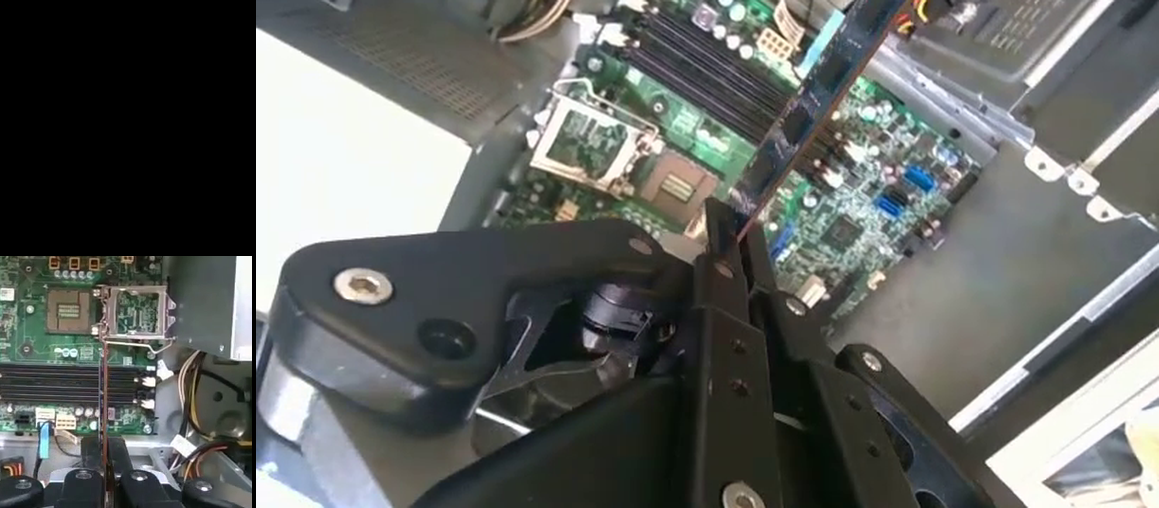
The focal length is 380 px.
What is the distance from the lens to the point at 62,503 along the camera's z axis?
9.7 cm

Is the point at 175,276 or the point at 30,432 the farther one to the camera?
the point at 30,432

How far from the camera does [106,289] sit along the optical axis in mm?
341

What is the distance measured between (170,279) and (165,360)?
0.079 metres

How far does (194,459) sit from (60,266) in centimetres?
21.4

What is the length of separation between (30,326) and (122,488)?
0.258 meters

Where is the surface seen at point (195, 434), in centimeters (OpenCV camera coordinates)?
(6.9, 5.2, 39.5)

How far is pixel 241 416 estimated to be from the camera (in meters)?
0.397

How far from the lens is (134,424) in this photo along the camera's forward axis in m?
0.373

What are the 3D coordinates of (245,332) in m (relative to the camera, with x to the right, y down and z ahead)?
(0.067, -0.029, 0.222)

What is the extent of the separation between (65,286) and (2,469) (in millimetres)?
185

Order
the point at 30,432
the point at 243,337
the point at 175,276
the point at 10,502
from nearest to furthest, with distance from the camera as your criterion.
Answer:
the point at 10,502 → the point at 243,337 → the point at 175,276 → the point at 30,432

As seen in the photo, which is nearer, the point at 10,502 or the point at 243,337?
the point at 10,502

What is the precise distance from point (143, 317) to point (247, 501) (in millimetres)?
266

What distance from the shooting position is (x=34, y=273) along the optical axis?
334 mm

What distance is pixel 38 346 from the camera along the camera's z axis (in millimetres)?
347

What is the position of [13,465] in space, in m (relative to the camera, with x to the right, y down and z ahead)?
(-0.108, 0.080, 0.355)

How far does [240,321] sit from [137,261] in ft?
0.512

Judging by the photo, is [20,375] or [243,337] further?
[20,375]

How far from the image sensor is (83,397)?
355mm

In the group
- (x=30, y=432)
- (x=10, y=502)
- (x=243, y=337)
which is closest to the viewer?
(x=10, y=502)

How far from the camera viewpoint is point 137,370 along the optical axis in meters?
0.358

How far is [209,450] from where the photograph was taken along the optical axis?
347 mm
